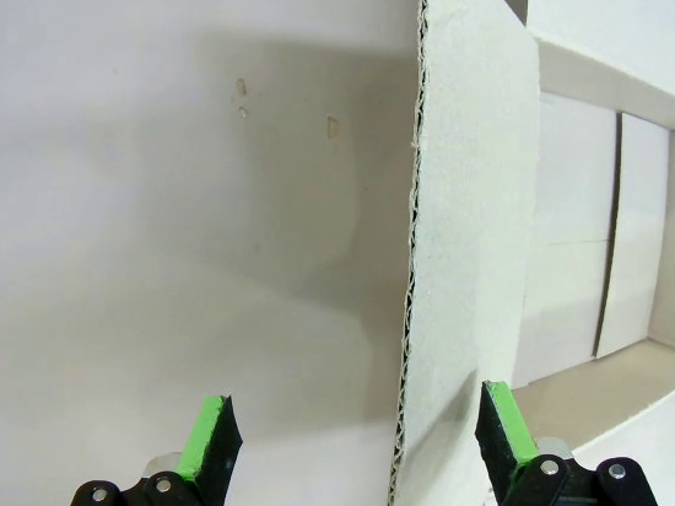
Give an estimate of the distance between the surface at column 139, row 407 and the surface at column 588, row 176. Answer in inches. Digits only. -> 15.5
Please tell me the depth of the surface at column 15, row 96 as seen from the camera. Answer in inches. Digits only. -> 7.4
Depth check: which is nearer the camera, the surface at column 626, row 146 or the surface at column 1, row 241? -> surface at column 1, row 241
Compare the depth of the surface at column 588, row 176 and the surface at column 139, row 407. Which is farther? -> surface at column 588, row 176
Straight-line distance, the surface at column 588, row 440 to the surface at column 15, row 96? Answer in inches. Digits only. -> 17.1
